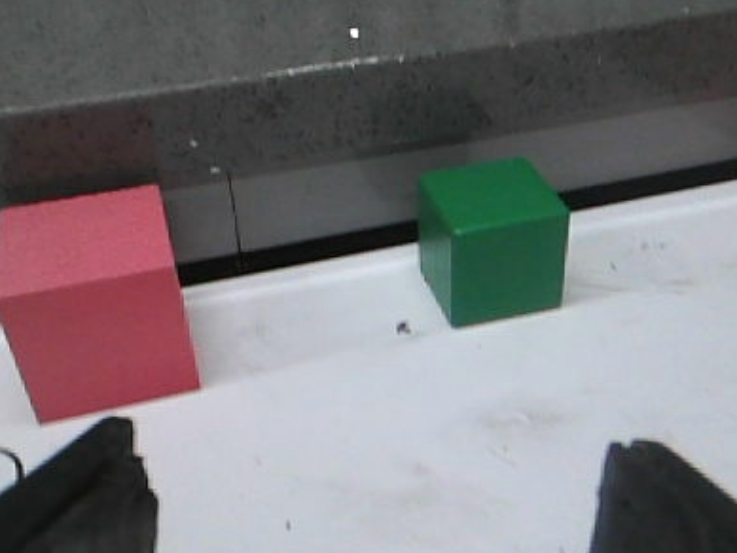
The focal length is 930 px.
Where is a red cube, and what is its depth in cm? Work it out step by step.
Location: (84, 285)
Opposite edges: (0, 321), (176, 282)
Size in pixels = sqrt((176 - 0)^2 + (321 - 282)^2) = 180 px
Physical size: about 5.8 cm
Depth = focal length * physical size / size in pixels = 930 * 5.8 / 180 = 30.0 cm
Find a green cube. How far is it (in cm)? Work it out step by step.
Location: (493, 218)
Opposite edges: (483, 163), (506, 315)
Size in pixels = sqrt((506 - 483)^2 + (315 - 163)^2) = 154 px
Physical size: about 6.4 cm
Depth = focal length * physical size / size in pixels = 930 * 6.4 / 154 = 38.6 cm
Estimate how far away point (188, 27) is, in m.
0.405
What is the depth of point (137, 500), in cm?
10.5
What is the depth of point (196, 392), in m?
0.351
